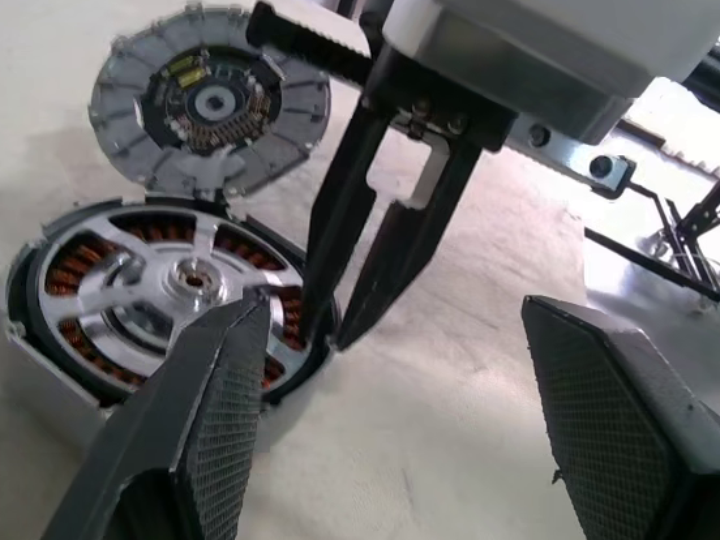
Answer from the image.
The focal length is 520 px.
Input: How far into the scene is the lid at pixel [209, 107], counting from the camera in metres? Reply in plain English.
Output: I'd estimate 0.172 m.
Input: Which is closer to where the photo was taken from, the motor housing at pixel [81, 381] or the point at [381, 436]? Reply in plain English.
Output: I'd say the motor housing at pixel [81, 381].
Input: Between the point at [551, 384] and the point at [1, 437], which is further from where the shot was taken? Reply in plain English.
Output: Looks like the point at [1, 437].
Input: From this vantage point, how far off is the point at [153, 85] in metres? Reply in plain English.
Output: The depth is 0.168 m.
